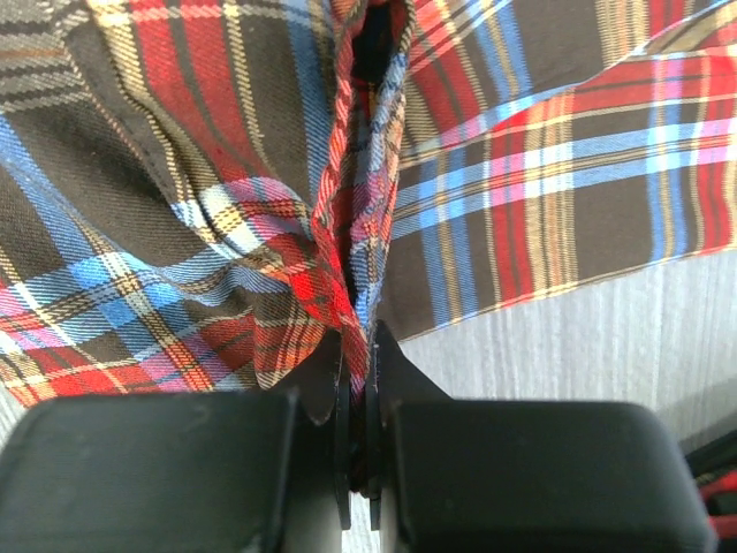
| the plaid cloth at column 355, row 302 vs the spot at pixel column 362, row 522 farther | The spot at pixel column 362, row 522 |
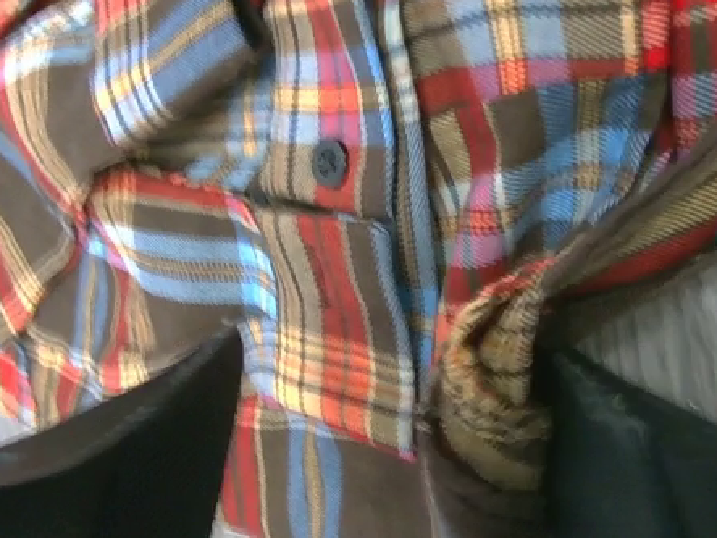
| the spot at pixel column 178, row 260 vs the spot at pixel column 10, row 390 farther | The spot at pixel column 10, row 390 |
